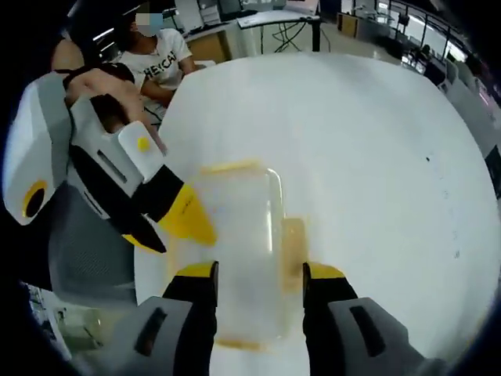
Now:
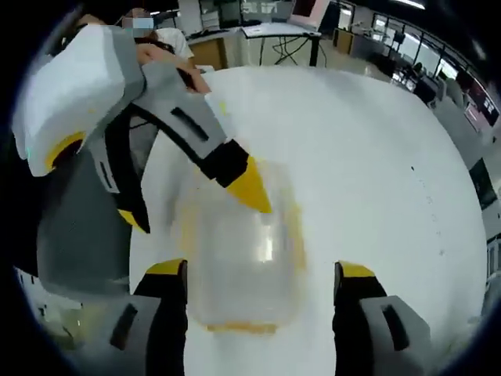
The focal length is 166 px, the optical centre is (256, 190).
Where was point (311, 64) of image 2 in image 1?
[314, 50]
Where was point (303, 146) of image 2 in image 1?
[303, 143]
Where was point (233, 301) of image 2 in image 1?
[228, 310]
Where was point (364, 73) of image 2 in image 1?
[372, 56]
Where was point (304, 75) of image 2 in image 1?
[305, 62]
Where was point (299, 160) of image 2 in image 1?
[298, 160]
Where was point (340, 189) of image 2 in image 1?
[344, 190]
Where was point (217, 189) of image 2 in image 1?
[210, 197]
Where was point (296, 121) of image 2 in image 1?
[295, 113]
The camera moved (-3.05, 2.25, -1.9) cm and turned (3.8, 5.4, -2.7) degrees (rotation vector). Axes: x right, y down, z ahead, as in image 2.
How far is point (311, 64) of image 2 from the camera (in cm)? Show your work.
Match in image 1: (314, 50)
Lens distortion: too large to triangulate
Depth by eye ≈ 62.3 cm
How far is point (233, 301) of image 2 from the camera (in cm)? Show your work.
Match in image 1: (228, 310)
Lens distortion: too large to triangulate
Depth by eye ≈ 17.6 cm
